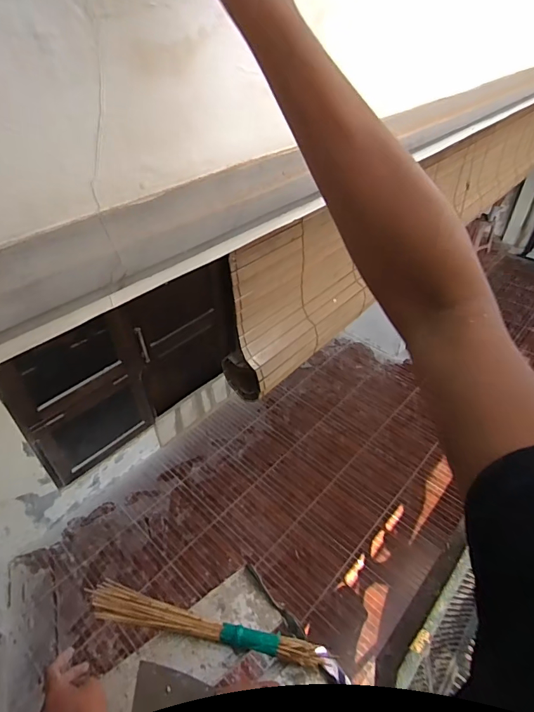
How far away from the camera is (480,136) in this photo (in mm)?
1345

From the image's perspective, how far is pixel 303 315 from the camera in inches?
36.00

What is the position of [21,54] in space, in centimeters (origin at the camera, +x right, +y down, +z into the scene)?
(-17.5, -21.4, 29.5)

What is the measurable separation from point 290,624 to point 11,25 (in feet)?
2.499

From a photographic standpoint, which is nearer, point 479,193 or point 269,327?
point 269,327

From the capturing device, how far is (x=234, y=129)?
46.7 centimetres

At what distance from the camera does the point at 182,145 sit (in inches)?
16.77

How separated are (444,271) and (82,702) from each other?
682 mm

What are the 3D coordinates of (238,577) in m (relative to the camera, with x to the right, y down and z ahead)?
(-0.049, 0.372, 0.698)

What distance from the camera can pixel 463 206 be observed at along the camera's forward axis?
148.5 centimetres

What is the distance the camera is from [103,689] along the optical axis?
1.913 ft

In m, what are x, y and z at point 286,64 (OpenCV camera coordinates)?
(0.012, -0.186, 0.265)

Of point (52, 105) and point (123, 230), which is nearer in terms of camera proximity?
point (52, 105)

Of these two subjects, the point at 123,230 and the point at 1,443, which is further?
the point at 1,443

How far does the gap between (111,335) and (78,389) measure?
40.9 centimetres

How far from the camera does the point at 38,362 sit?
2.383m

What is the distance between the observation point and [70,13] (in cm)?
30.6

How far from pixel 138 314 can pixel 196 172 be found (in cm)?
252.1

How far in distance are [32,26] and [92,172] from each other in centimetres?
10.4

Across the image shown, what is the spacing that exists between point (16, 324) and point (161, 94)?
247 millimetres

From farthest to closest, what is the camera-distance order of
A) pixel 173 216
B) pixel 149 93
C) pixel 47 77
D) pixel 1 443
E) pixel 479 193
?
pixel 1 443
pixel 479 193
pixel 173 216
pixel 149 93
pixel 47 77

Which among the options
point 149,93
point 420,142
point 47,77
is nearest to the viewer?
point 47,77

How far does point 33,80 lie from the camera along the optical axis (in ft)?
1.010
